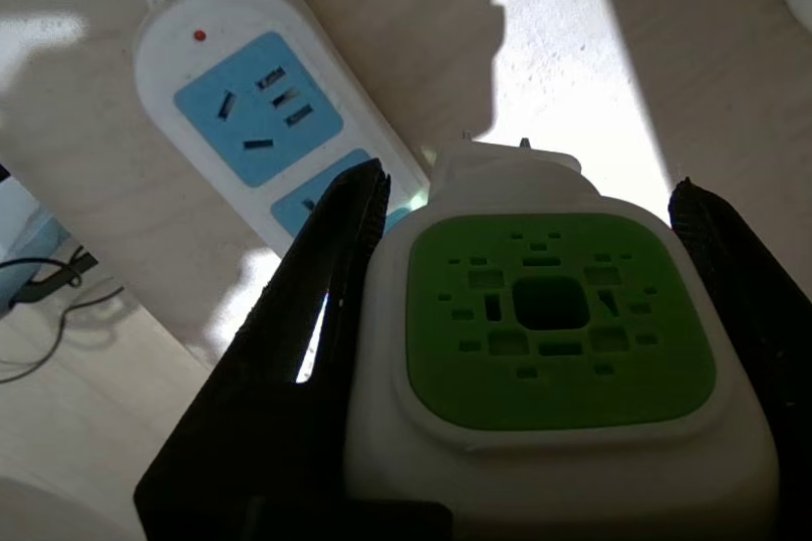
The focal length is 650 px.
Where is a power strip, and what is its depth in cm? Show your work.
Pixel: (254, 98)
Endpoints: (186, 155), (335, 51)
Span in the image = √((335 − 186)² + (155 − 51)²) = 182 px
Actual span ≈ 5.3 cm
Distance = focal length × actual span ÷ span in the image = 650 × 5.3 ÷ 182 = 18.9 cm
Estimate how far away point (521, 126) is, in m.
0.250
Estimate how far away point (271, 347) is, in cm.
9.0
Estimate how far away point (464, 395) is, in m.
0.078
